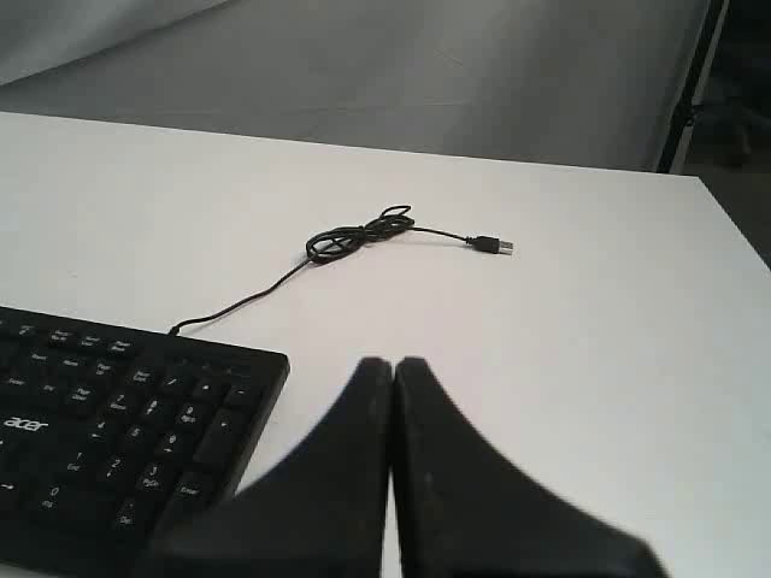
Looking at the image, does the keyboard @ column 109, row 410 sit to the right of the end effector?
nope

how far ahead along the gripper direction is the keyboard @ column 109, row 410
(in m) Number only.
0.159

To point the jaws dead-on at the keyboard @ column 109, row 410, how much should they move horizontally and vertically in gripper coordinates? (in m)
left 0.139, down 0.102

